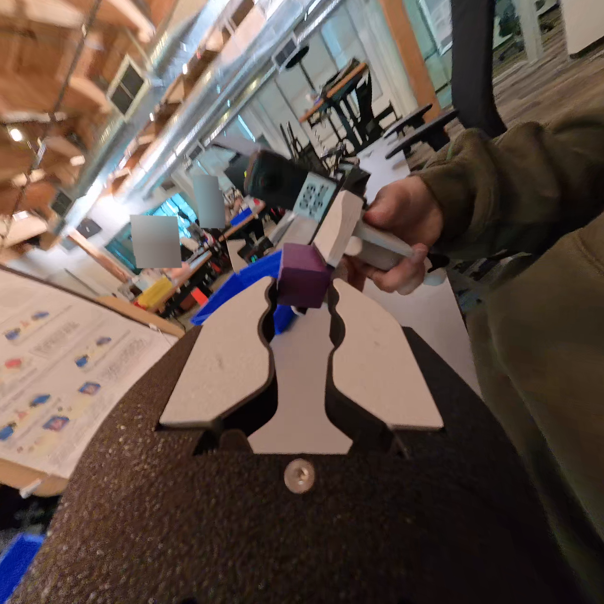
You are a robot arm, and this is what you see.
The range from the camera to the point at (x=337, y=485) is 4.8 cm.
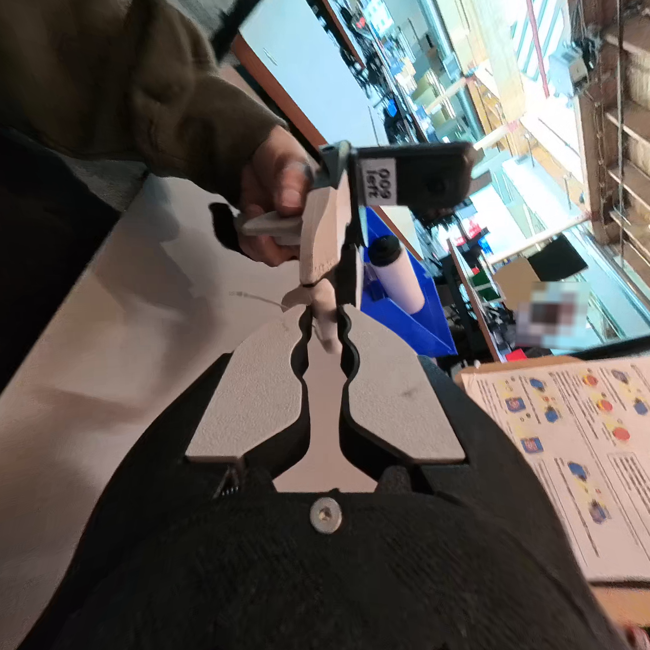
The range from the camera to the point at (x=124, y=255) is 23.4 cm.
